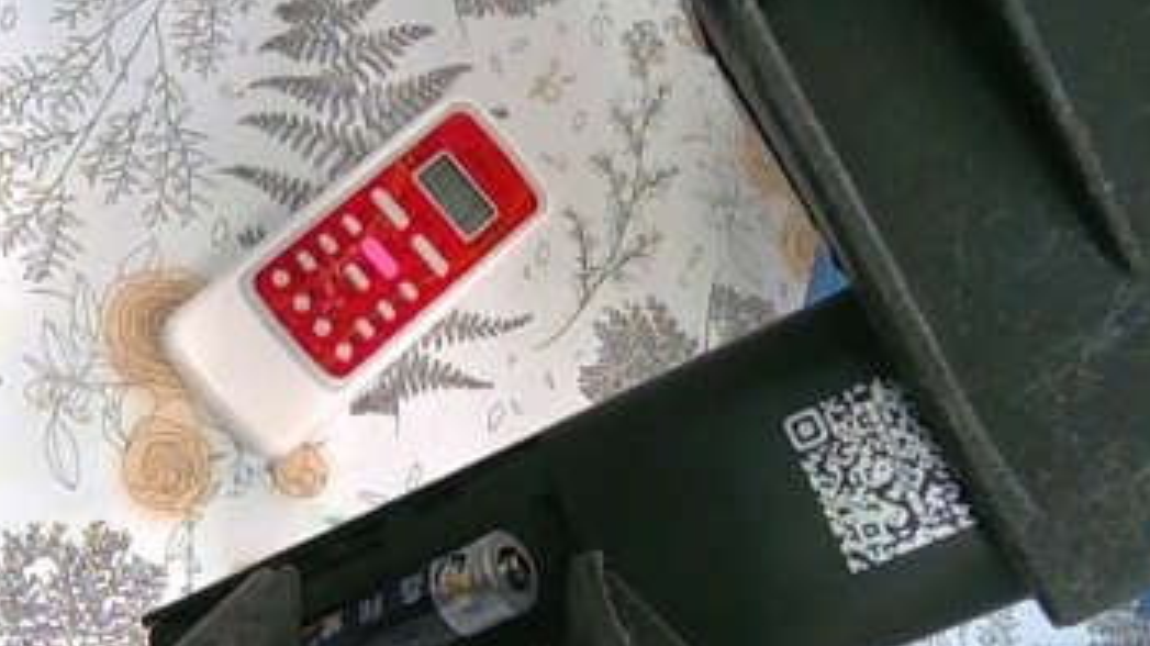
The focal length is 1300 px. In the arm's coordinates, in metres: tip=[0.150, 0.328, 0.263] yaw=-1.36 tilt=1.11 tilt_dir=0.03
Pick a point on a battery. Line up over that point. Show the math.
Battery: pixel (479, 588)
Where the gripper would land: (432, 596)
Error right in the image ≈ 0.004 m
Error up in the image ≈ 0.001 m
Image right, in the arm's axes = (cos(yaw), sin(yaw)) = (cos(-1.36), sin(-1.36)) = (0.209, -0.978)
Image up, in the arm's axes = (-sin(yaw), cos(yaw)) = (0.978, 0.209)
Move = error right · image right + error up · image up = 0.004 · (0.209, -0.978) + 0.001 · (0.978, 0.209) = (0.002, -0.004) m
Target = tip + move = (0.150, 0.328) + (0.002, -0.004) = (0.152, 0.324) m
Length of the move = √(0.002² + (-0.004)²) = 0.004 m
Lined up already (within 0.02 m)? 0.004 < 0.02, so yes
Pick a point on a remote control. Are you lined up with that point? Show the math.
Remote control: pixel (294, 331)
Where the gripper would land: (432, 596)
Error right in the image ≈ 0.034 m, ignoring height (the point only appears left of the landing spot because of the viewpoint)
Error up in the image ≈ 0.097 m
Image right, in the arm's axes = (cos(yaw), sin(yaw)) = (cos(-1.36), sin(-1.36)) = (0.209, -0.978)
Image up, in the arm's axes = (-sin(yaw), cos(yaw)) = (0.978, 0.209)
Move = error right · image right + error up · image up = 0.034 · (0.209, -0.978) + 0.097 · (0.978, 0.209) = (0.102, -0.013) m
Target = tip + move = (0.150, 0.328) + (0.102, -0.013) = (0.252, 0.315) m
Length of the move = √(0.102² + (-0.013)²) = 0.103 m
Lined up (within 0.02 m)? 0.103 ≥ 0.02, so no
